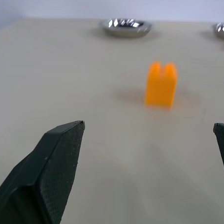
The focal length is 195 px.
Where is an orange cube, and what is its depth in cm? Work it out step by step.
Location: (160, 84)
Edge pixels: (158, 106), (163, 65)
Size in the image = √((163 − 158)² + (106 − 65)²) = 41 px
Physical size ≈ 5.1 cm
Distance = focal length × physical size ÷ size in the image = 195 × 5.1 ÷ 41 = 24.3 cm
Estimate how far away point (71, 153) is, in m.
0.082
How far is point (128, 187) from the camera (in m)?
0.135
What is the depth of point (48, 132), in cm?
7.6
